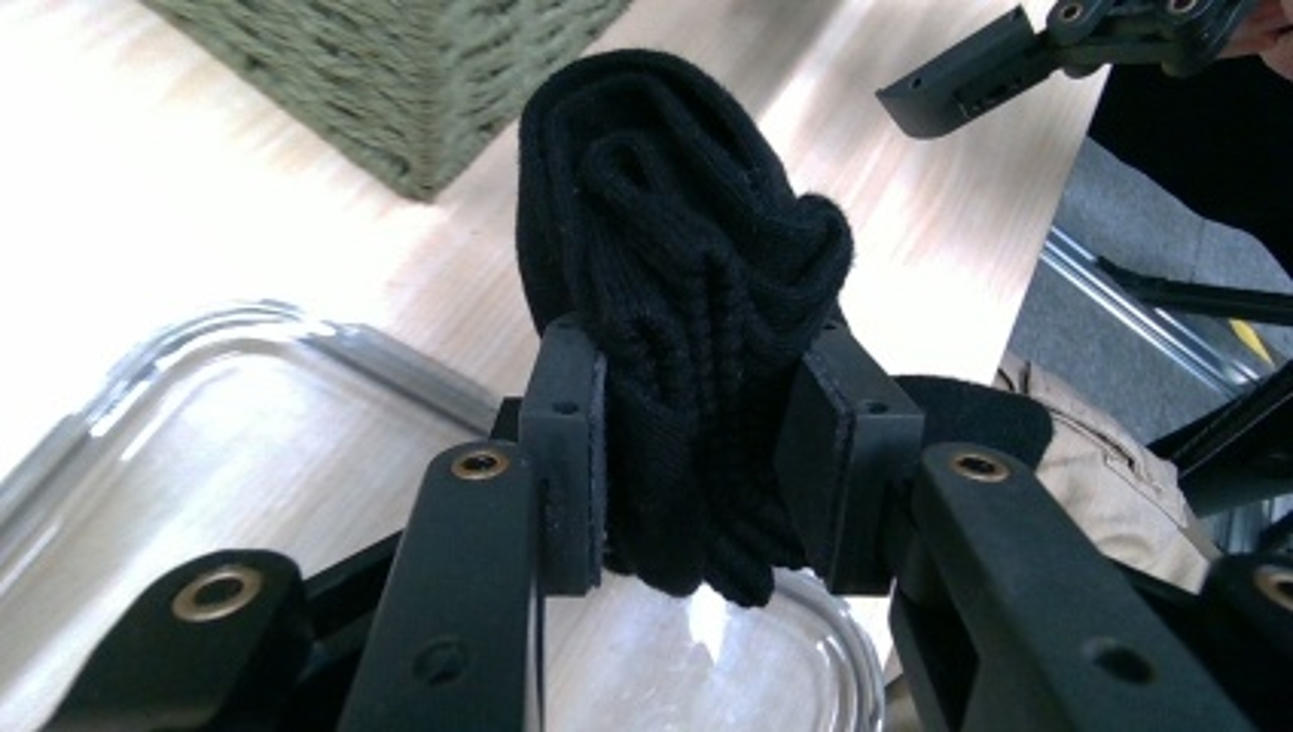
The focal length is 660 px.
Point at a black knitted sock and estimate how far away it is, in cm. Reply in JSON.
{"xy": [675, 245], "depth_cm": 8.6}
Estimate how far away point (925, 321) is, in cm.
22.5
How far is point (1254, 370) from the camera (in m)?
1.155
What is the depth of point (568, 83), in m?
0.097
